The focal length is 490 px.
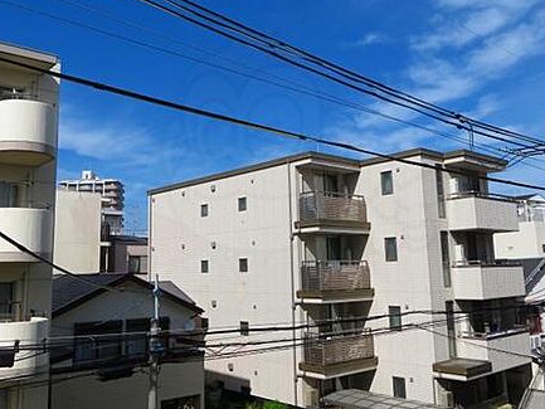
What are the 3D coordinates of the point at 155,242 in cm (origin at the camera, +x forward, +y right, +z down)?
(2310, -557, 180)

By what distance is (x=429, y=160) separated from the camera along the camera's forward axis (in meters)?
17.8

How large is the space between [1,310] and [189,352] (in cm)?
472

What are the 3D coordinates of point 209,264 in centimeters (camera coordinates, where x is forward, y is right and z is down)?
(2057, -265, 253)

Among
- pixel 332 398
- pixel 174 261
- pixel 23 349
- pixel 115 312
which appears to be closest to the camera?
pixel 23 349

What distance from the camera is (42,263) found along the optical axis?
9601 mm

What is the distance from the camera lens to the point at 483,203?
18112 mm

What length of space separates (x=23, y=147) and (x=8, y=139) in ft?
1.07

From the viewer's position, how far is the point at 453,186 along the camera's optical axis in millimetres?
18517

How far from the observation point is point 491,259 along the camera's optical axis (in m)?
19.6

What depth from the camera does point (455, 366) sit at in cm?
1621

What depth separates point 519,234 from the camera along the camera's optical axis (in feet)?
83.4

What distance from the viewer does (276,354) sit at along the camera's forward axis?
1794cm

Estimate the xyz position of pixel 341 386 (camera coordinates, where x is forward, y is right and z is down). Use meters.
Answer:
(17.82, 2.42, 6.45)

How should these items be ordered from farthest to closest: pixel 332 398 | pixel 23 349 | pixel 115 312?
pixel 332 398
pixel 115 312
pixel 23 349

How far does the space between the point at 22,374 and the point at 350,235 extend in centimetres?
1297

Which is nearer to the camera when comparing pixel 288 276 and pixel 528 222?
pixel 288 276

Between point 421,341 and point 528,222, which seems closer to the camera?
point 421,341

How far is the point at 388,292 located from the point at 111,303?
10004mm

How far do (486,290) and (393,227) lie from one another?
12.1 ft

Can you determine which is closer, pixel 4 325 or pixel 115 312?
pixel 4 325

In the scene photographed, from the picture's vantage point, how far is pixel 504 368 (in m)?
17.8

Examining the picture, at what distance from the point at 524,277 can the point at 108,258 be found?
61.4 feet
